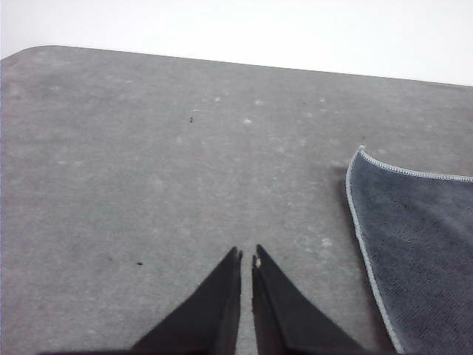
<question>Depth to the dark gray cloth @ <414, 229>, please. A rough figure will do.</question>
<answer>approximately 32 centimetres</answer>
